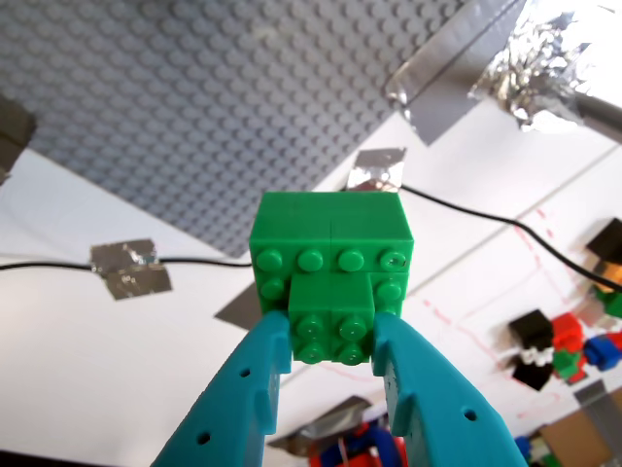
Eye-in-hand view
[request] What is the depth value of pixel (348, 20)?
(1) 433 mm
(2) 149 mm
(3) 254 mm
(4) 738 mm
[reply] 2
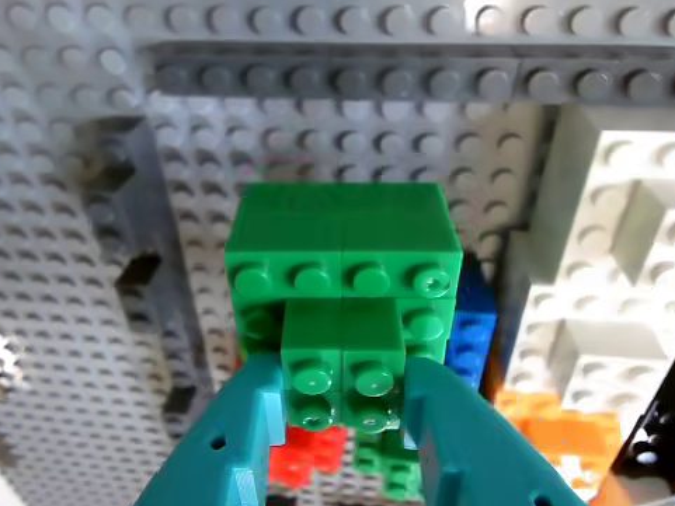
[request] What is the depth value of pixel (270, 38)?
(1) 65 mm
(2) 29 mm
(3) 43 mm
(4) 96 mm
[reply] 4
